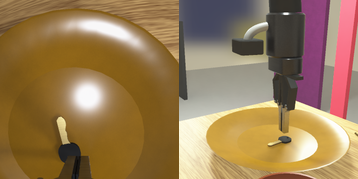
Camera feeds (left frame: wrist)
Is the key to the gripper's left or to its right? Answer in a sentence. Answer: To line up with the key, the gripper must shift left.
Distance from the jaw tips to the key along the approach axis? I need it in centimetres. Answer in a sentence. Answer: Ignoring sideways offset, the key is ahead of the fingertips along the approach axis by 1.1 centimetres.
